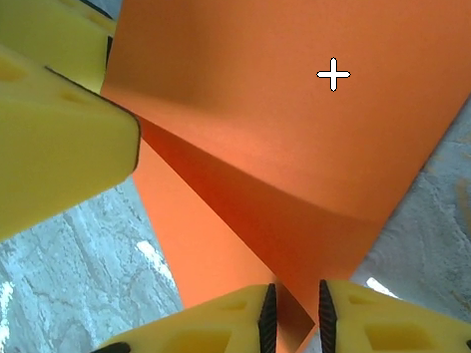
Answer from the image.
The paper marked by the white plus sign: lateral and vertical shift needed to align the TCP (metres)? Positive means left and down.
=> [-0.010, -0.047]
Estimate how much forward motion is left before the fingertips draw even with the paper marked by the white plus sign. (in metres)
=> 0.033
